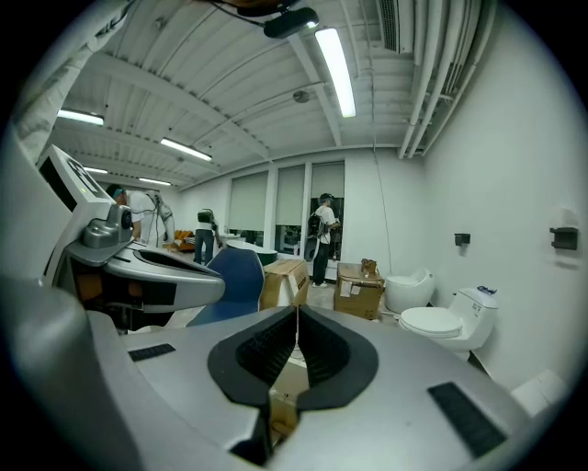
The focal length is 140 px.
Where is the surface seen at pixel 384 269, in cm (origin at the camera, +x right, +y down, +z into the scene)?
(160.8, 61.6, 232.4)

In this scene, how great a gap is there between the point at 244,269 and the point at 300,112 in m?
2.533

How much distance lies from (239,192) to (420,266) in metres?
4.860

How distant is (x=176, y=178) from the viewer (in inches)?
158.95

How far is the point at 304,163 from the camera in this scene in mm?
3103

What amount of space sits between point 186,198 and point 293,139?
18.110ft

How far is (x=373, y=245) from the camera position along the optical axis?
2426mm

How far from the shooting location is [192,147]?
2.378 meters

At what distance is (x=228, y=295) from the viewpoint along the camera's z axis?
965mm

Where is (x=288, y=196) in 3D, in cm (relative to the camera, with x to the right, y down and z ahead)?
(-22.7, -99.9, 334.9)

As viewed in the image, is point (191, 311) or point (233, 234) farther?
point (233, 234)

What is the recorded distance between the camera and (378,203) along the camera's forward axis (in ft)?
7.814

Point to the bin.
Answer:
(285, 398)

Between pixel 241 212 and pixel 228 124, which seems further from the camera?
pixel 241 212

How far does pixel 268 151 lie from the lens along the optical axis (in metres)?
3.069

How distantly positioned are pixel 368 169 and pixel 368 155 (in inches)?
13.61

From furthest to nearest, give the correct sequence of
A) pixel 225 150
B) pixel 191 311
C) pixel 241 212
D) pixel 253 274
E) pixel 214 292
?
pixel 241 212, pixel 225 150, pixel 191 311, pixel 253 274, pixel 214 292

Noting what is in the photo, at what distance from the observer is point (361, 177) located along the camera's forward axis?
252.7cm
